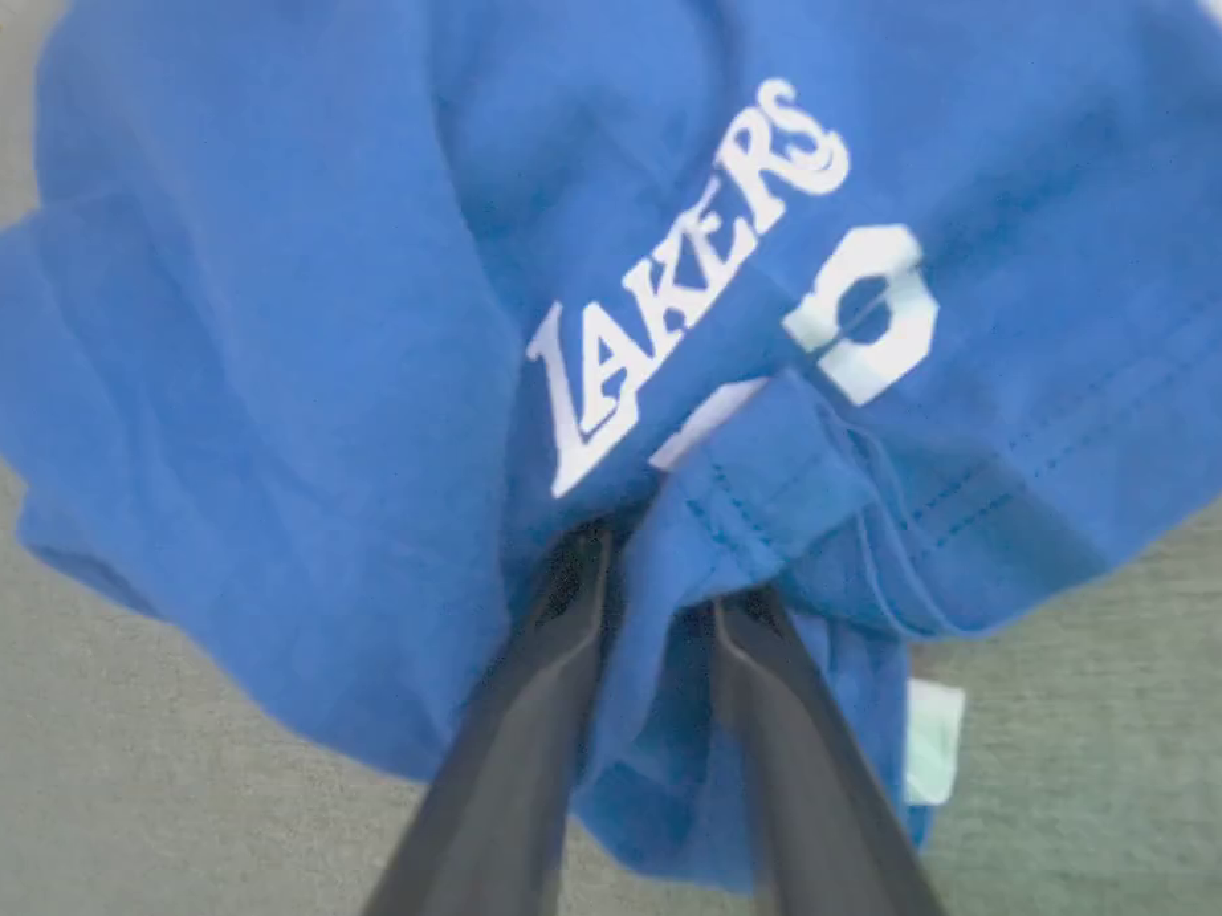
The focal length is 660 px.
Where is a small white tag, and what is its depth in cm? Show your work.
Pixel: (933, 700)
Edges: (931, 805), (937, 683)
Apparent span = √((937 − 931)² + (805 − 683)²) = 122 px
Real span ≈ 1.7 cm
Depth = focal length × real span ÷ apparent span = 660 × 1.7 ÷ 122 = 9.2 cm
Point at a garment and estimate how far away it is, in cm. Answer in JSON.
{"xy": [969, 247], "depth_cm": 9.1}
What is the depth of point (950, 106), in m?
0.085
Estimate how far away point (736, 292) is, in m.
0.092
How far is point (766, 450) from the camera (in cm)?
8.8
